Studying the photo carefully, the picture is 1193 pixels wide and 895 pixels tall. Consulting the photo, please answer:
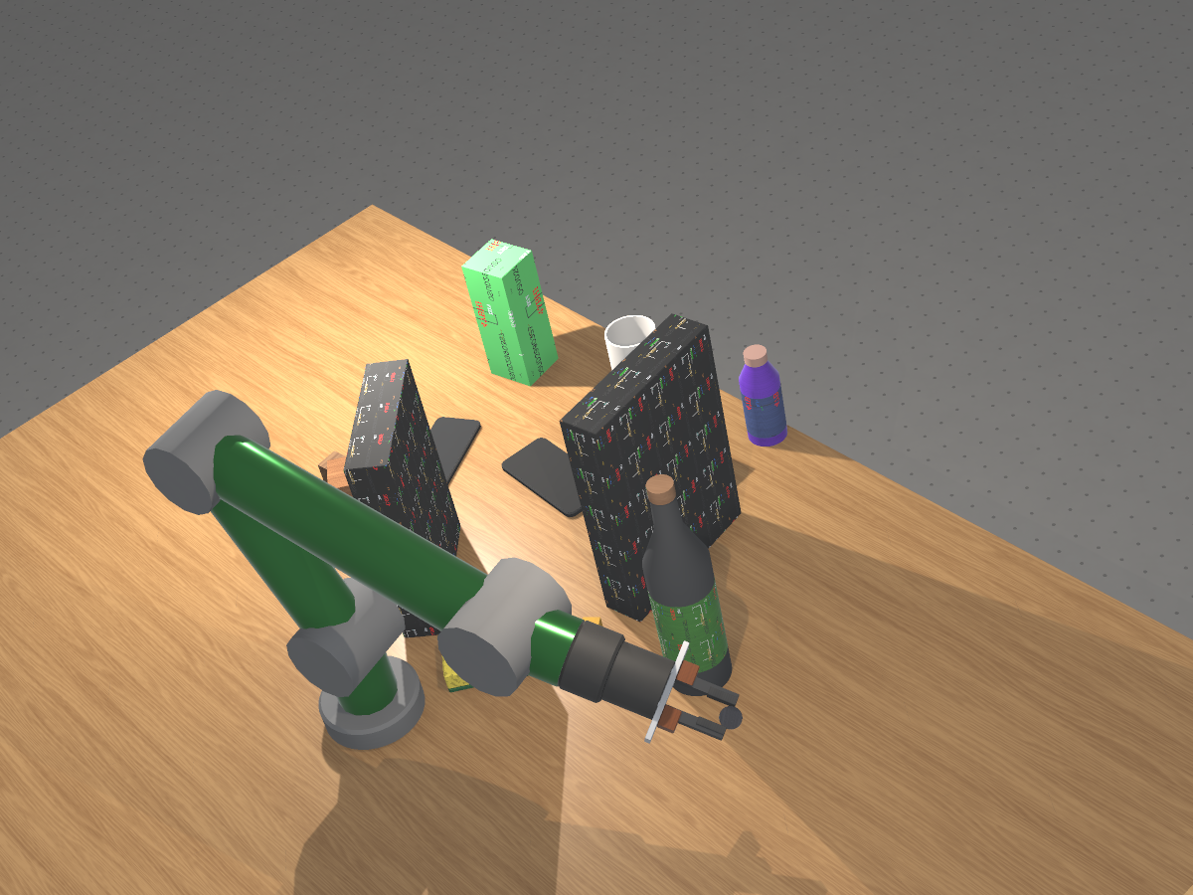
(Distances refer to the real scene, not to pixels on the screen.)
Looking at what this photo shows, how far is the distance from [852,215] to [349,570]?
2.200 metres

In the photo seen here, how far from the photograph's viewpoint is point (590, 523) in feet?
7.147

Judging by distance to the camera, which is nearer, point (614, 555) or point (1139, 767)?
point (1139, 767)

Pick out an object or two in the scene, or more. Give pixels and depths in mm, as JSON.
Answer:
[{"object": "phone", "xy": [546, 474], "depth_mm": 2470}]

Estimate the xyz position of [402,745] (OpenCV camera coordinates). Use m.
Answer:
(-0.227, 0.348, 2.171)

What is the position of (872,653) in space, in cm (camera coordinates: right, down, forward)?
(31.9, 23.8, 214.6)

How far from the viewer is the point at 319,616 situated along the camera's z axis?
6.821ft

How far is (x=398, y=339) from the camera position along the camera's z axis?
2.771m

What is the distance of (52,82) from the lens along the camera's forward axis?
16.309 ft

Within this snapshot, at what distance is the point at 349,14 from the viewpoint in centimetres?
495.4

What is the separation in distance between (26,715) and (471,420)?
2.315ft

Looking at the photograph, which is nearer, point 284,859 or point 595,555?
point 284,859

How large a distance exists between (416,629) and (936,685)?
25.08 inches

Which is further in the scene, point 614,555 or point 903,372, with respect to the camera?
point 903,372

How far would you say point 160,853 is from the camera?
2114mm

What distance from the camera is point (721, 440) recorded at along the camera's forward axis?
7.430ft

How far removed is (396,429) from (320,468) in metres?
0.401

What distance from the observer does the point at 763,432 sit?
7.968 feet
